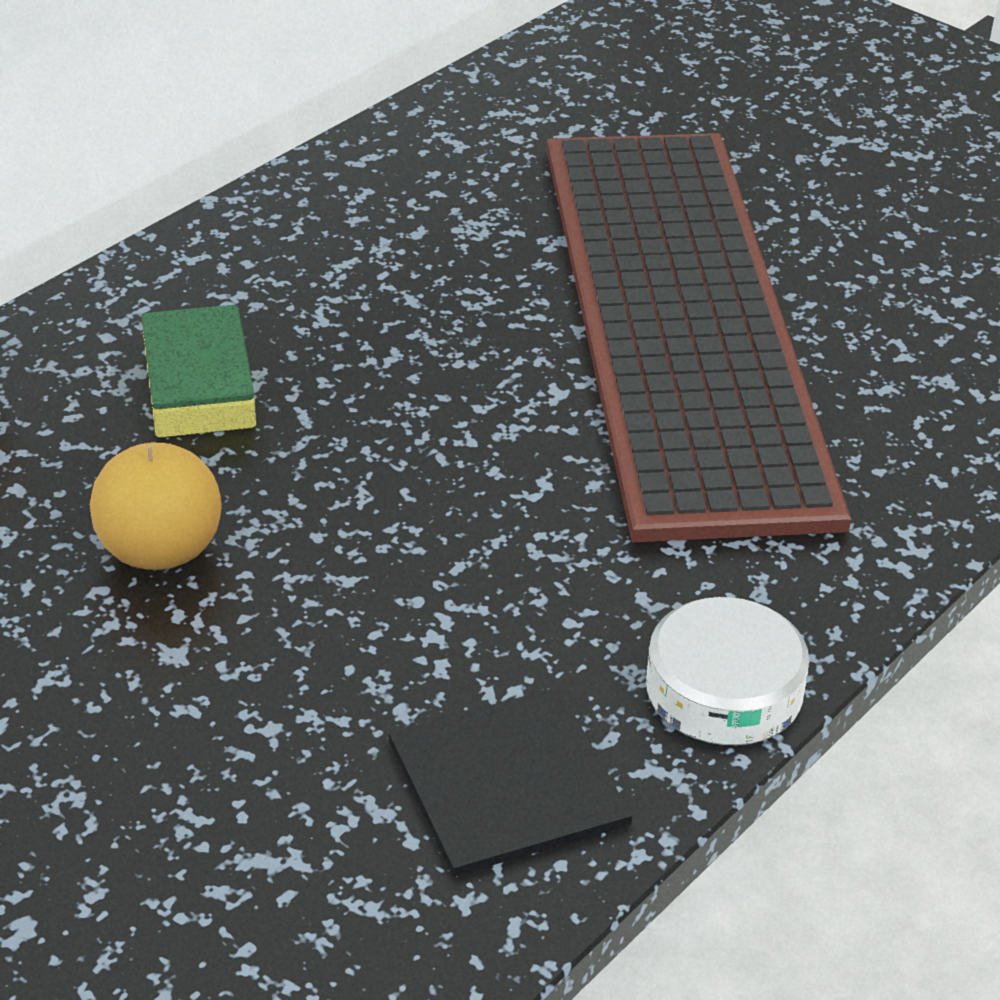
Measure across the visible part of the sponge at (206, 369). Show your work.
Real size ≈ 6.1 cm
Opposite edges: (148, 375), (248, 365)
Size in pixels = √((248 - 148)² + (375 - 365)²) = 100 px
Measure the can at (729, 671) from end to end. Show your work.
Real size ≈ 8.3 cm
Opposite edges: (648, 658), (804, 684)
Size in pixels = √((804 - 648)² + (684 - 658)²) = 158 px
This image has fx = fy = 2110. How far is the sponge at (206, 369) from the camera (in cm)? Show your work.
Depth = focal length × real size / size in pixels = 2110 × 6.1 / 100 = 128.7 cm
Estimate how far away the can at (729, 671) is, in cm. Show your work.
Depth = focal length × real size / size in pixels = 2110 × 8.3 / 158 = 110.8 cm
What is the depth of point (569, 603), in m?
1.199
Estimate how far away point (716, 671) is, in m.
1.112
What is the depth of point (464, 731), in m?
1.113
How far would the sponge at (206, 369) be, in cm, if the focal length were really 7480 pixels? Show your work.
Depth = focal length × real size / size in pixels = 7480 × 6.1 / 100 = 456.3 cm
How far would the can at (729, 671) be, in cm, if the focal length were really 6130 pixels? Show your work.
Depth = focal length × real size / size in pixels = 6130 × 8.3 / 158 = 322.0 cm
